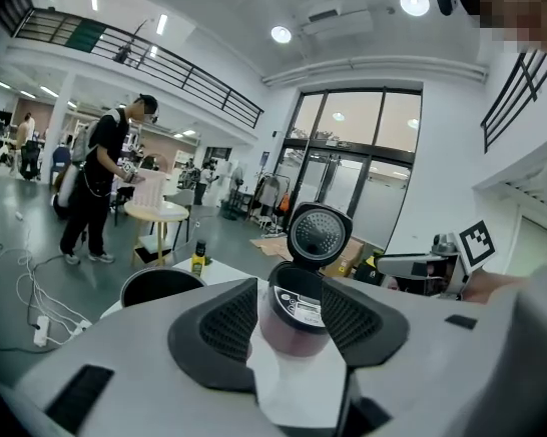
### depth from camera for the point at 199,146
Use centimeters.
The point at 199,146 sits about 512.5 centimeters away.

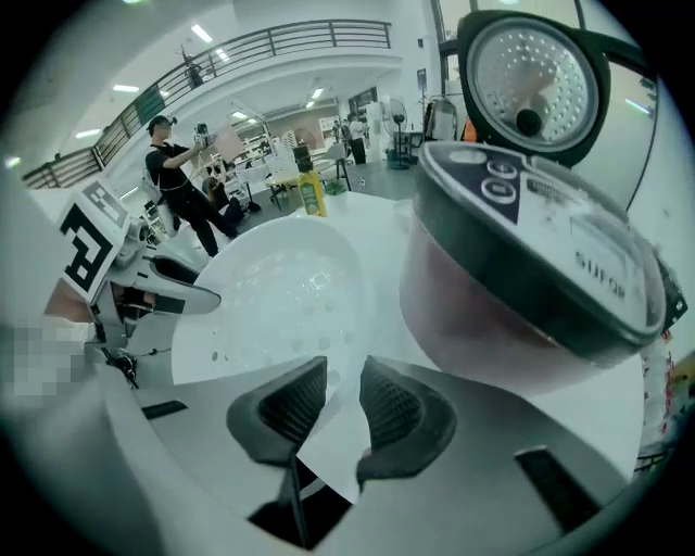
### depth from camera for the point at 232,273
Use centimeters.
The point at 232,273 sits about 17.9 centimeters away.

